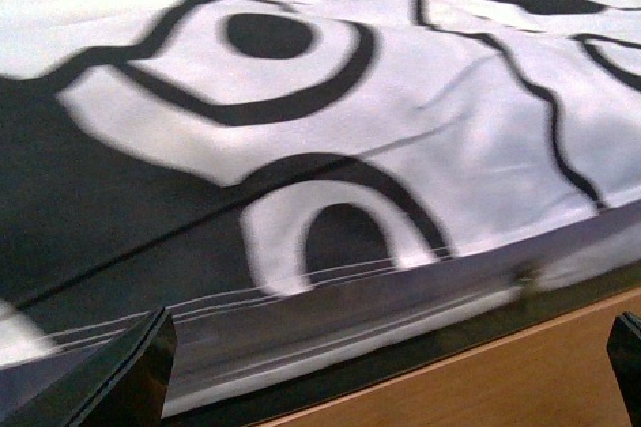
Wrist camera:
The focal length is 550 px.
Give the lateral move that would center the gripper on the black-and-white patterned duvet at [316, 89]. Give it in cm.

Roughly 1.7 cm to the left.

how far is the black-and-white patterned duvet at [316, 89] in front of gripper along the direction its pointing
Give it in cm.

It's 9.7 cm.

